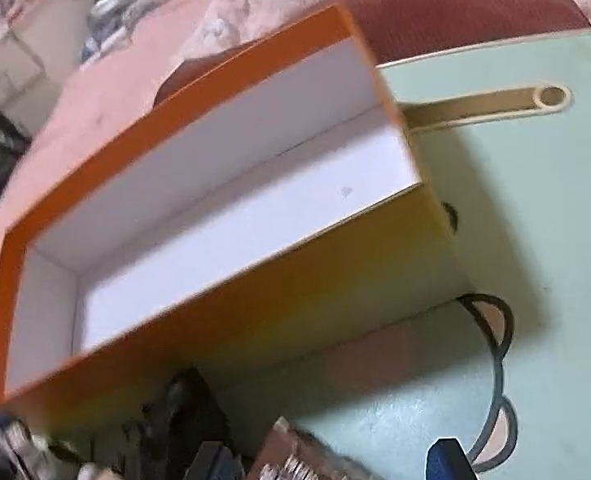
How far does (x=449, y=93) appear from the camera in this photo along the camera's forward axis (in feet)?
0.79

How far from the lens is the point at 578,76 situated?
20.7 cm

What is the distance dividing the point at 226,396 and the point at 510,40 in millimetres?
234

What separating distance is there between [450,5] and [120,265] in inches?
10.40

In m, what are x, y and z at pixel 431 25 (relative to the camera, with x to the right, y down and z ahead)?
(0.078, -0.132, 0.276)

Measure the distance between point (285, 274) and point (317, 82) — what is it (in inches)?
5.01

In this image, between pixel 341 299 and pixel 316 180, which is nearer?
pixel 341 299

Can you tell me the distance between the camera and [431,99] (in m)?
0.25

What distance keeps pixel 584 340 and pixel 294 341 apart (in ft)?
0.36

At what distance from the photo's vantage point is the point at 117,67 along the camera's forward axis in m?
1.20

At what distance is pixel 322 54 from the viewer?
0.23 meters

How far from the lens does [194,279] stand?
0.27m

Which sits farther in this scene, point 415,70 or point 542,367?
point 415,70

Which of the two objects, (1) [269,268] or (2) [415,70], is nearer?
(1) [269,268]

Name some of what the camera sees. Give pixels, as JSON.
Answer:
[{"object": "black cable", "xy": [177, 436]}]

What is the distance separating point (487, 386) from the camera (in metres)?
0.16

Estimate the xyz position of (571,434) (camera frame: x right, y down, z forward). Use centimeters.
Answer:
(8.9, 6.0, 13.4)

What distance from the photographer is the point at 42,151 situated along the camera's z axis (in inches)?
44.68
